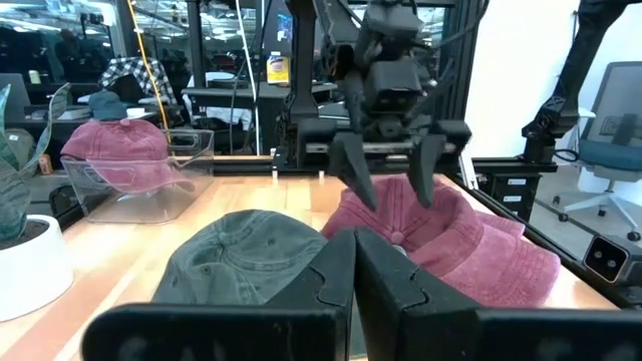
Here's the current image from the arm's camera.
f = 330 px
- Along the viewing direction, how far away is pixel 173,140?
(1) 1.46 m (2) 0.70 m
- 2
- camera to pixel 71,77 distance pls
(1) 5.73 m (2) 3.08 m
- 2
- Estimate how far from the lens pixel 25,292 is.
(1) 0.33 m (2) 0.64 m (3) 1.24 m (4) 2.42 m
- 1
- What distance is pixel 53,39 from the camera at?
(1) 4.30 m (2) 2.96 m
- 2
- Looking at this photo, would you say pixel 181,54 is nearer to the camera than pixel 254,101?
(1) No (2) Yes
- 1
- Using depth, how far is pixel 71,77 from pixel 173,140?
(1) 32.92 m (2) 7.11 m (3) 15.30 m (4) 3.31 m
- 4
